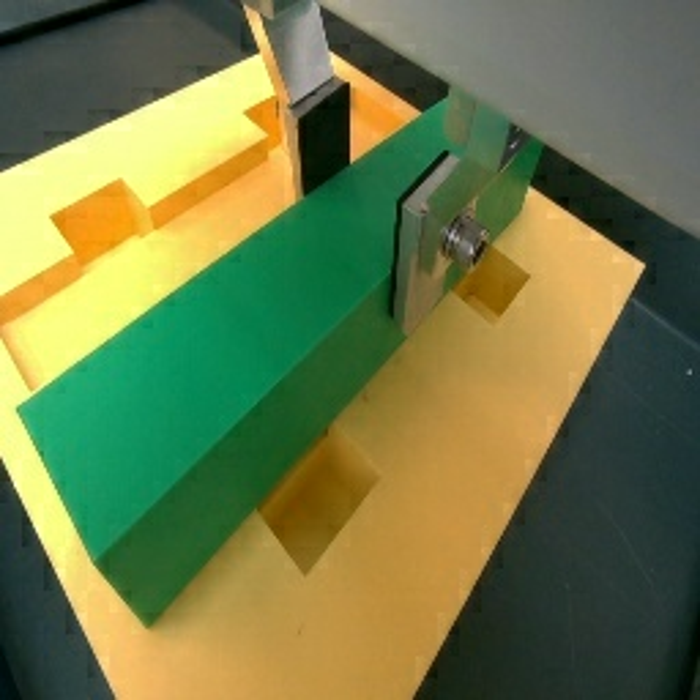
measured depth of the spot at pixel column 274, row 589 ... 11.6 cm
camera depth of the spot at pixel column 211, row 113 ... 22.8 cm
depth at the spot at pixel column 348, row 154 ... 14.9 cm
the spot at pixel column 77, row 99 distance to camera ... 32.0 cm
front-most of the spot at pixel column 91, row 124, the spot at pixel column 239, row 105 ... the spot at pixel column 239, row 105
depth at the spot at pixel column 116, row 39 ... 37.0 cm
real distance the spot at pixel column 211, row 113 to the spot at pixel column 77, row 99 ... 16.6 cm
